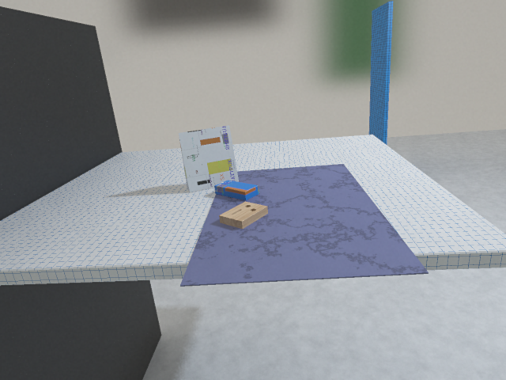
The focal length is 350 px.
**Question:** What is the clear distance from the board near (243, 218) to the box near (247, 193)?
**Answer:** 1.6 inches

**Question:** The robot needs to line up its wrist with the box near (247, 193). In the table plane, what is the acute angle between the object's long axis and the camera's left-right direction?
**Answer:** 39°

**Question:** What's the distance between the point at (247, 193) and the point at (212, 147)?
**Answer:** 6.6 inches

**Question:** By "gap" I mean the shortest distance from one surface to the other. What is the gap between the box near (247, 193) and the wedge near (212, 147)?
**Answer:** 1.2 inches

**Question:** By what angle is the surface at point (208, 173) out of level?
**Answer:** 79°

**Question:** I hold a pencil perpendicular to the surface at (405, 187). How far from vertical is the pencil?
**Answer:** 0°

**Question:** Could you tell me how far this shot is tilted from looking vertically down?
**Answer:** 71°

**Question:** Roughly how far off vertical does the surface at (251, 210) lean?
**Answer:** 89°

